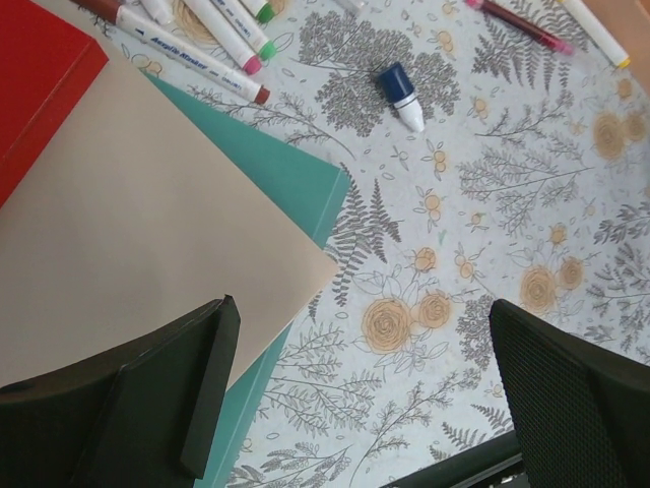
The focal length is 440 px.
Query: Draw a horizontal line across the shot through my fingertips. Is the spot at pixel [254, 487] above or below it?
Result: The spot at pixel [254, 487] appears below the fingertips in the shot.
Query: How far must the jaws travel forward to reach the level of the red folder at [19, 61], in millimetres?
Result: Approximately 120 mm.
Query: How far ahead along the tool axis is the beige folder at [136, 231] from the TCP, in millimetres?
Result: The beige folder at [136, 231] is 77 mm ahead.
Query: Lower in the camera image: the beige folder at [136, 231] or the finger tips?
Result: The finger tips are lower in the camera image.
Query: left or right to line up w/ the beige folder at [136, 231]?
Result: Left, I think.
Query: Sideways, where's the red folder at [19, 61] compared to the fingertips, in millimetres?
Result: Best guess: 165 mm to the left.
